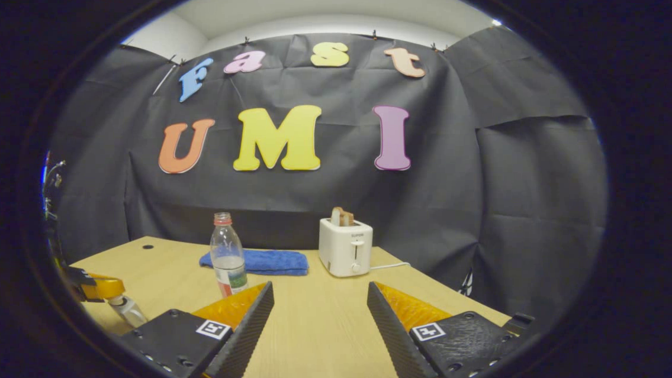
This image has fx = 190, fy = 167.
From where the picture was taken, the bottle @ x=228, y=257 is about 250 mm away.
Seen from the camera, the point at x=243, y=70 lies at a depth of 729 mm.
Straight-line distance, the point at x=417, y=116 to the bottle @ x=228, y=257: 854 mm.
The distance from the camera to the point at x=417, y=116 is 714 mm.
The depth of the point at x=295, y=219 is 700 mm.
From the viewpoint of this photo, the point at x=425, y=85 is 708 mm away.
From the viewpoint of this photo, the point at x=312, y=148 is 716 mm away.
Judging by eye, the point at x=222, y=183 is 672 mm from the camera.
